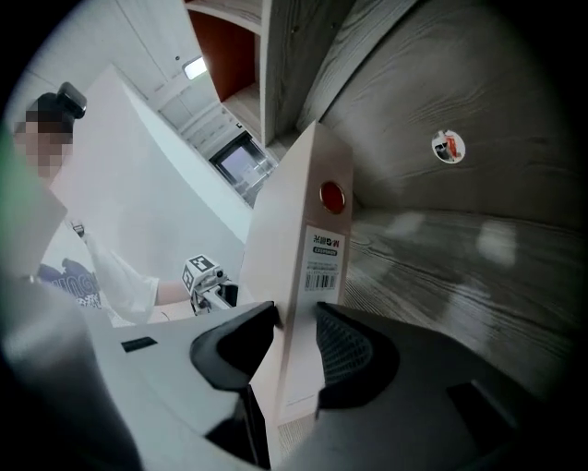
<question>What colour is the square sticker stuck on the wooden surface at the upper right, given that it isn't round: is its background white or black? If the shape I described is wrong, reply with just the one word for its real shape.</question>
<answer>Oval</answer>
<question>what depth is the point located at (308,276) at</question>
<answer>about 9.6 cm</answer>
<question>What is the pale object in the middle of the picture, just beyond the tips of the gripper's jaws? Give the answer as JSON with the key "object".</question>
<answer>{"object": "a file box with a barcode label"}</answer>
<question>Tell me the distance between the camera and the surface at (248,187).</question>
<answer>about 315.2 cm</answer>
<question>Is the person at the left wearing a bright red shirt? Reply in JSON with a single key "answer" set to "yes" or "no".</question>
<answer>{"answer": "no"}</answer>
